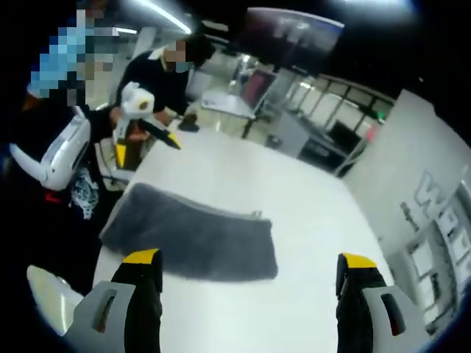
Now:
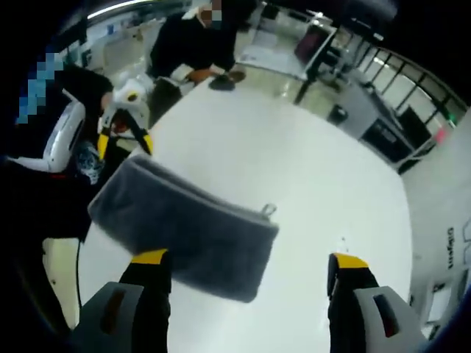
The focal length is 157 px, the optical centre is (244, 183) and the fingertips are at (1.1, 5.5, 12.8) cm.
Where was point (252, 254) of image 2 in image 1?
[260, 242]
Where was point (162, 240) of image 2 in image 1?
[176, 247]
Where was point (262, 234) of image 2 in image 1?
[262, 227]
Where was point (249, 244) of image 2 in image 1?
[253, 237]
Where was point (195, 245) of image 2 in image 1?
[207, 246]
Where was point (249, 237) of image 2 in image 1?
[254, 231]
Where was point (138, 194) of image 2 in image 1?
[150, 212]
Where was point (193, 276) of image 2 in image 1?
[214, 271]
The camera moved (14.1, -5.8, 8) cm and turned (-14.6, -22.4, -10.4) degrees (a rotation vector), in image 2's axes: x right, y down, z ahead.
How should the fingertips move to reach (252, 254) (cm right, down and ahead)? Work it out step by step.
In image 1: (260, 242)
Lens distortion: small
Without the rotation = (260, 242) rotated by (14.6, 22.4, 10.4) degrees = (316, 211)
Parallax in x = 316 − 252 = 64 px
Pixels from centre = 316 − 244 = 72 px
Depth = (focal length × move right − pixels from centre × move ahead) ÷ parallax = (157 × 14.1 − 72 × 8) ÷ 64 = (2213.7 − 576) ÷ 64 = 1637.7 ÷ 64 = 25.6 cm
Right of the camera ≈ 1.4 cm
Down from the camera ≈ 12.6 cm
Offset = (right, down, depth) − fingertips = (1.4, 12.6, 25.6) − (1.1, 5.5, 12.8) = (0.3, 7.1, 12.8) cm
Is that point where the fingertips would close? no
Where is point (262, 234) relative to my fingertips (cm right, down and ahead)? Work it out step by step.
In image 1: (262, 227)
Lens distortion: small
Without the rotation = (262, 227) rotated by (14.6, 22.4, 10.4) degrees = (323, 197)
Parallax in x = 323 − 262 = 61 px
Pixels from centre = 323 − 244 = 79 px
Depth = (focal length × move right − pixels from centre × move ahead) ÷ parallax = (157 × 14.1 − 79 × 8) ÷ 61 = (2213.7 − 632) ÷ 61 = 1581.7 ÷ 61 = 25.9 cm
Right of the camera ≈ 3.0 cm
Down from the camera ≈ 8.8 cm
Offset = (right, down, depth) − fingertips = (3.0, 8.8, 25.9) − (1.1, 5.5, 12.8) = (1.9, 3.3, 13.1) cm
Is that point where the fingertips would close? no
